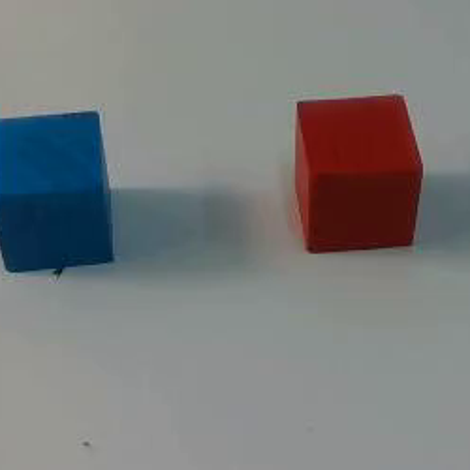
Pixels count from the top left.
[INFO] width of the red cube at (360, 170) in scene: 5.6 cm
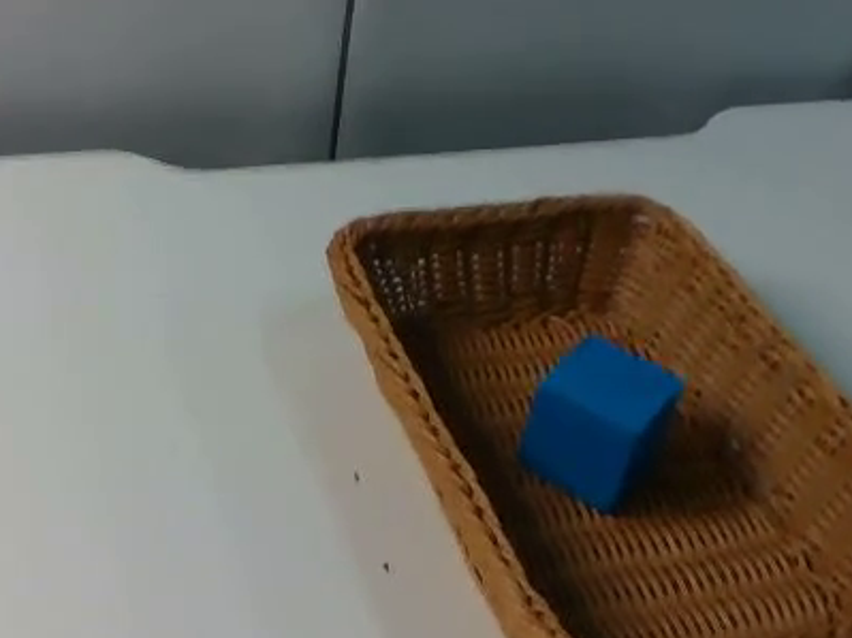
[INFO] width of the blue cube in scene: 5.8 cm
